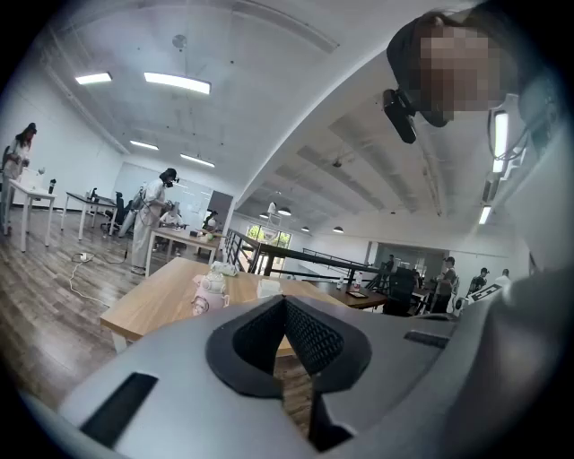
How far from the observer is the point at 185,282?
0.557 metres

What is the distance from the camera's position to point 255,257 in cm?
127.6

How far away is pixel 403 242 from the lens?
14.044 ft

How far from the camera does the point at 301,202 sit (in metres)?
6.302

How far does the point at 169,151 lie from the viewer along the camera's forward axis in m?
3.712

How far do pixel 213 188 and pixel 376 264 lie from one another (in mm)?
7510

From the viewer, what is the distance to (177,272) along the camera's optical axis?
613mm

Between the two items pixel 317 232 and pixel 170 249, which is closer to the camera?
pixel 170 249

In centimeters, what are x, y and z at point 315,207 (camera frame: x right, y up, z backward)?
(144.5, 106.6, -640.8)

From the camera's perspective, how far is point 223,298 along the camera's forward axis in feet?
1.230

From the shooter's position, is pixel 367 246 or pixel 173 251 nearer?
pixel 173 251

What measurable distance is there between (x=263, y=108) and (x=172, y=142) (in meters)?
4.030

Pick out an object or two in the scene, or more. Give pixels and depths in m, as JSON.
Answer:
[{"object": "pink holder", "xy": [209, 293], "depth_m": 0.348}]

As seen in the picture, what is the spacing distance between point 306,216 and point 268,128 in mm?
4409

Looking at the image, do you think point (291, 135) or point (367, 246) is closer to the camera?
point (291, 135)

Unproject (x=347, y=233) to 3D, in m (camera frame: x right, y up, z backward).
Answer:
(2.831, -0.183, -5.847)

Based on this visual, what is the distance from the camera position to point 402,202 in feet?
13.273

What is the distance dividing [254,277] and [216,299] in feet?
2.192
